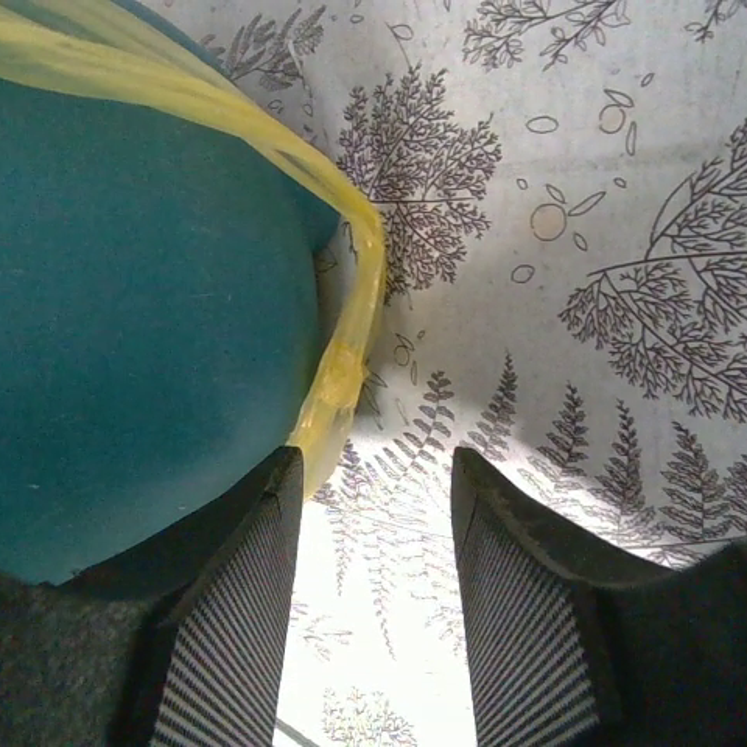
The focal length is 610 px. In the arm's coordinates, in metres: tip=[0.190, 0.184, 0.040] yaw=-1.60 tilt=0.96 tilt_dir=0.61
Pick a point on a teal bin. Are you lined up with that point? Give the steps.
Teal bin: pixel (97, 335)
Where the gripper would land if lowered straight down: (445, 432)
Offset right in the image ≈ -0.017 m
Offset up in the image ≈ 0.034 m
Image right, in the arm's axes = (cos(yaw), sin(yaw)) = (cos(-1.60), sin(-1.60)) = (-0.029, -1.000)
Image up, in the arm's axes = (-sin(yaw), cos(yaw)) = (1.000, -0.029)
Move = offset right * image right + offset up * image up = -0.017 * (-0.029, -1.000) + 0.034 * (1.000, -0.029) = (0.034, 0.016) m
Target = tip + move = (0.190, 0.184) + (0.034, 0.016) = (0.224, 0.200) m
Length of the move = sqrt(0.034^2 + 0.016^2) = 0.038 m
Lined up (within 0.02 m)? 0.038 >= 0.02, so no
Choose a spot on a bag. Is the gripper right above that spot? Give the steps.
Bag: pixel (72, 47)
Where the gripper would land if lowered straight down: (445, 432)
Offset right in the image ≈ -0.019 m
Offset up in the image ≈ 0.084 m
Image right, in the arm's axes = (cos(yaw), sin(yaw)) = (cos(-1.60), sin(-1.60)) = (-0.029, -1.000)
Image up, in the arm's axes = (-sin(yaw), cos(yaw)) = (1.000, -0.029)
Move = offset right * image right + offset up * image up = -0.019 * (-0.029, -1.000) + 0.084 * (1.000, -0.029) = (0.085, 0.017) m
Target = tip + move = (0.190, 0.184) + (0.085, 0.017) = (0.275, 0.201) m
Length of the move = sqrt(0.085^2 + 0.017^2) = 0.087 m
Lined up (within 0.02 m)? 0.087 >= 0.02, so no
